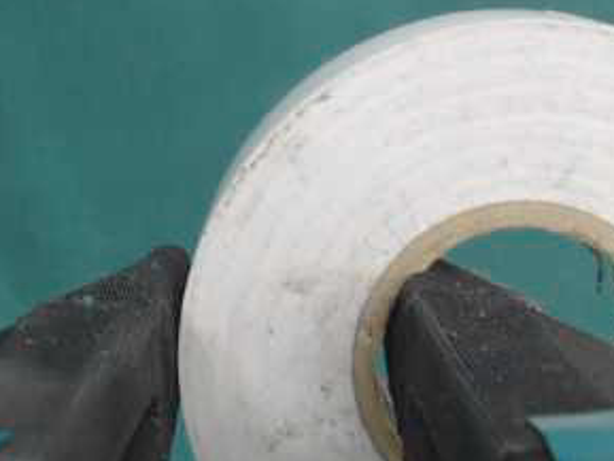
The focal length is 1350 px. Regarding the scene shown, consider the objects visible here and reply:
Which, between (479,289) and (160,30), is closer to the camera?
(479,289)

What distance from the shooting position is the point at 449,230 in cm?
14.4

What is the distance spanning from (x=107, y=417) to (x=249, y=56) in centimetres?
21.1

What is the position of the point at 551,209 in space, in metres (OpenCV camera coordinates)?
(0.026, -0.002, 0.143)

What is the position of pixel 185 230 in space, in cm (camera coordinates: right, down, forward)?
(-2.9, 0.0, 31.8)

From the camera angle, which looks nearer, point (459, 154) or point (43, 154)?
point (459, 154)

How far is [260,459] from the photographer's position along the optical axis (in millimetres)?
152

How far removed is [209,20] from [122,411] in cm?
20.6

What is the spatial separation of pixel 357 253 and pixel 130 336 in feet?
0.098

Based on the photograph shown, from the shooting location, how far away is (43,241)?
317 millimetres

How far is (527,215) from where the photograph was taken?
0.143 meters

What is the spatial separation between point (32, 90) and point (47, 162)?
0.67 inches

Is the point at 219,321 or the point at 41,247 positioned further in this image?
the point at 41,247

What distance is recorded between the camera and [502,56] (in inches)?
5.47

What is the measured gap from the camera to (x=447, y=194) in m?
0.143

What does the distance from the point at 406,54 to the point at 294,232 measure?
22 mm

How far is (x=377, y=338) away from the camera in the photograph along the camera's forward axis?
0.485ft

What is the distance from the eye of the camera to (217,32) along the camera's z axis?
12.32 inches

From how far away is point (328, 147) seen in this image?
0.142 m

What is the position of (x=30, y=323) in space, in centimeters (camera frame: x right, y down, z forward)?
(-2.6, 0.9, 12.8)

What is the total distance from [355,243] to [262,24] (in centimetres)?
17.6
